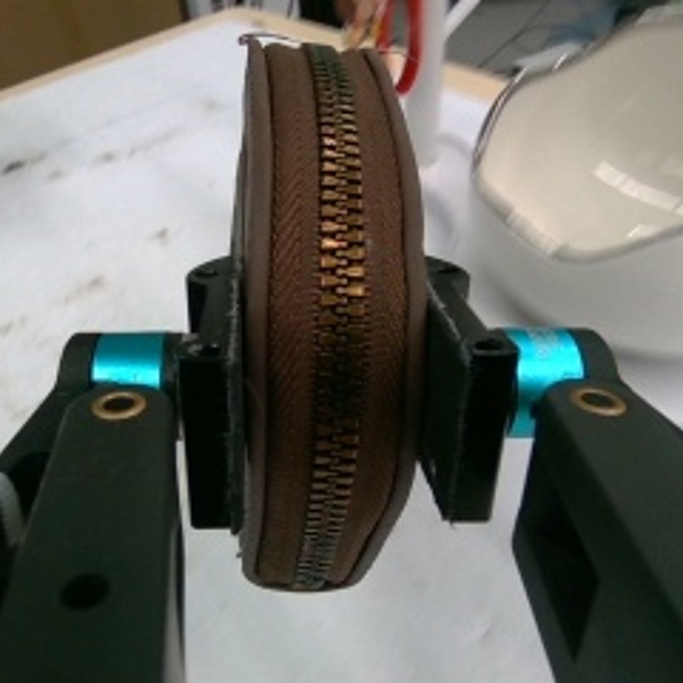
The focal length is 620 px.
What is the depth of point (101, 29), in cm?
111.3
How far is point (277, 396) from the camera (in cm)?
9.3
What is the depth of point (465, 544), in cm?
20.7
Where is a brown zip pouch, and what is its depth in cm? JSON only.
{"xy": [328, 217], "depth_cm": 9.4}
